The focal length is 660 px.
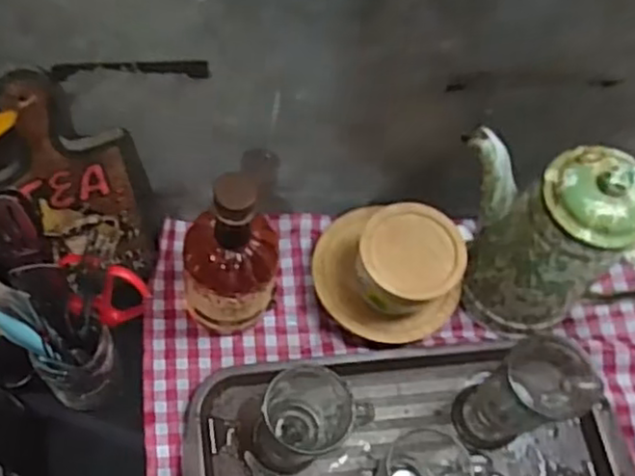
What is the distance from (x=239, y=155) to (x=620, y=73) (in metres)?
0.323

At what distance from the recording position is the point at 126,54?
507 millimetres

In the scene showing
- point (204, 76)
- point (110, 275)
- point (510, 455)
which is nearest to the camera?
point (110, 275)

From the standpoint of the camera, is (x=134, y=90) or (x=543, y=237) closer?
(x=134, y=90)

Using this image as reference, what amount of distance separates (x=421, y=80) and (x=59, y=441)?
47.0 centimetres

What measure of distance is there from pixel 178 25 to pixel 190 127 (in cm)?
12.3

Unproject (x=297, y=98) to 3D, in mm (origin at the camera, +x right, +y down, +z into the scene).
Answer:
(-21, -117, 584)

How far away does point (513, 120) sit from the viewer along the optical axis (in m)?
0.661

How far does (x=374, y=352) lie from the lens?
70.1cm

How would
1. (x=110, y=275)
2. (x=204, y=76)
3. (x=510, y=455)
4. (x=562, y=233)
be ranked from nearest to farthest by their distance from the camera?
(x=110, y=275) → (x=204, y=76) → (x=562, y=233) → (x=510, y=455)

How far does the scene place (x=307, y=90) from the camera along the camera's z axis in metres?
0.577

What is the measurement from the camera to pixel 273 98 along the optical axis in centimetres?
58.0

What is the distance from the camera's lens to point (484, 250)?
70.5 centimetres

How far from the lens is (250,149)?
642 millimetres

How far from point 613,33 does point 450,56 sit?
11.5 cm

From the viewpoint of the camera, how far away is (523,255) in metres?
0.652

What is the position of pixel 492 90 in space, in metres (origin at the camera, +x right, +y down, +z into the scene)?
(0.144, -0.124, 0.620)

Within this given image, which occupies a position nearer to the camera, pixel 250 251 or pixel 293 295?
pixel 250 251

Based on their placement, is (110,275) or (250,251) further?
(250,251)

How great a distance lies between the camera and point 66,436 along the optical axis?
61.4 cm

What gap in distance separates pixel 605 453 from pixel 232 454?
364 millimetres

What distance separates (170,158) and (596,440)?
19.86 inches

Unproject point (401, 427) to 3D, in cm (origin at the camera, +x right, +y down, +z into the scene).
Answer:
(8.3, 19.5, 69.1)
